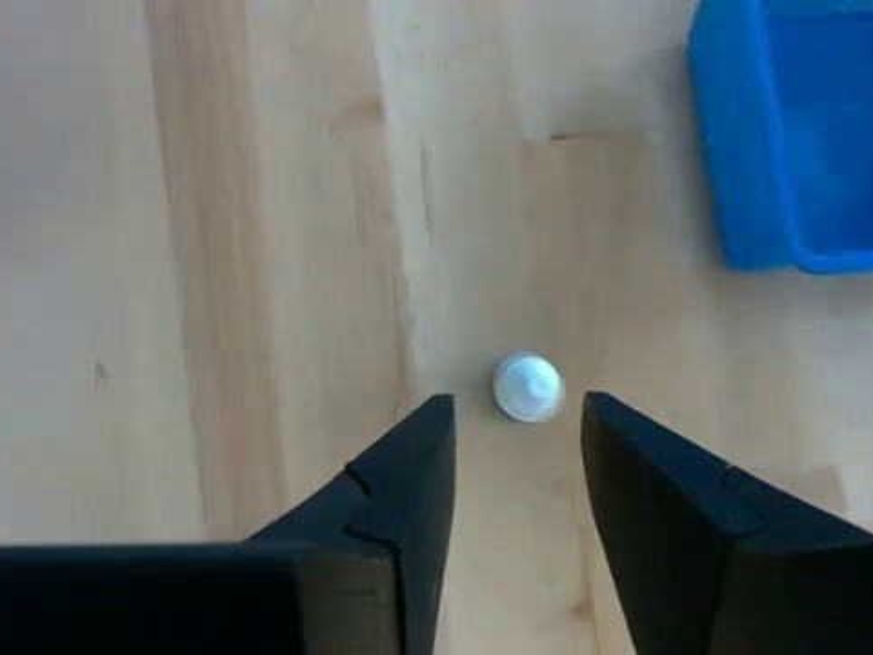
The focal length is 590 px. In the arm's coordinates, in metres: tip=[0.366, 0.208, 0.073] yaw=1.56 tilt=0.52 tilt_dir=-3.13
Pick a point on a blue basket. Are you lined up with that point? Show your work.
Blue basket: at (839, 102)
Where the gripper would land: (517, 426)
Error right in the picture ≈ 0.120 m
Error up in the picture ≈ 0.115 m
Picture right, in the arm's axes = (cos(yaw), sin(yaw)) = (cos(1.56), sin(1.56)) = (0.011, 1.000)
Picture up, in the arm's axes = (-sin(yaw), cos(yaw)) = (-1.000, 0.011)
Move = error right * picture right + error up * picture up = 0.120 * (0.011, 1.000) + 0.115 * (-1.000, 0.011) = (-0.114, 0.121) m
Goal = tip + move = (0.366, 0.208) + (-0.114, 0.121) = (0.252, 0.329) m
Length of the move = sqrt((-0.114)^2 + 0.121^2) = 0.166 m
Lined up (within 0.02 m)? 0.166 >= 0.02, so no
